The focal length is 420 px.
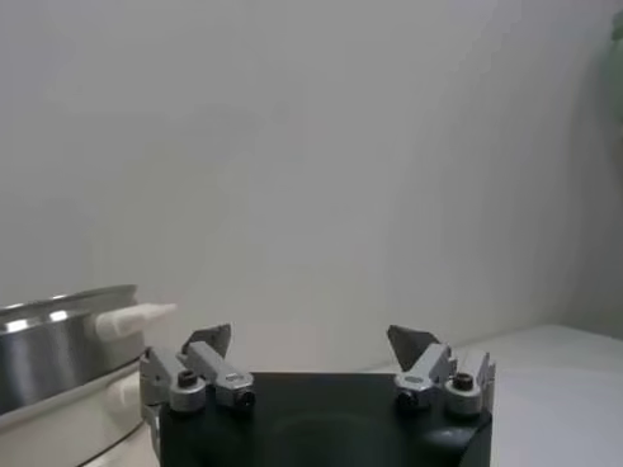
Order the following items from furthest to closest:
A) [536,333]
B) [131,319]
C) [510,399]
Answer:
1. [536,333]
2. [510,399]
3. [131,319]

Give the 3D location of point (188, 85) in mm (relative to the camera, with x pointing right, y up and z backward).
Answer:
(-206, 246, -694)

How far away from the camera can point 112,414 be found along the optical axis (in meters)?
0.336

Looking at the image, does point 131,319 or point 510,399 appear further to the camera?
point 510,399

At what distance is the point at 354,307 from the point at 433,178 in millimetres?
243

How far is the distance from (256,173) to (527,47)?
1.576 ft

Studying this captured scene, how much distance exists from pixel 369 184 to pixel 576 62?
1.263 feet

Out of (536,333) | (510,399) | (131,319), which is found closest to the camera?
(131,319)

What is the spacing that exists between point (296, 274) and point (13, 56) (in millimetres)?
608

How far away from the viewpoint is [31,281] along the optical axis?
68.6cm

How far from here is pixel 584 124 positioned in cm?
69.2

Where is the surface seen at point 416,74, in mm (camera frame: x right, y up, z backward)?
(169, 257, -690)

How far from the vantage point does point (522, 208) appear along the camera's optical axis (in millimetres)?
687

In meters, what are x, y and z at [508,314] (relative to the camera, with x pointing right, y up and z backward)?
(0.313, -0.129, -0.682)

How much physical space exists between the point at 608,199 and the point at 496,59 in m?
0.287

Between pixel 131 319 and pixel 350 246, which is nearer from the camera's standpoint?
pixel 131 319

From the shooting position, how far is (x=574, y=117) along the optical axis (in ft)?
2.271

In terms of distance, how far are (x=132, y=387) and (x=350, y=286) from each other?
1.309 ft

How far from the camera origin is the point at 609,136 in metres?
0.693

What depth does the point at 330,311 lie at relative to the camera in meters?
0.679

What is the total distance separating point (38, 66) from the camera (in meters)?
0.693

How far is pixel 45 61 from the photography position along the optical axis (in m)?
0.693
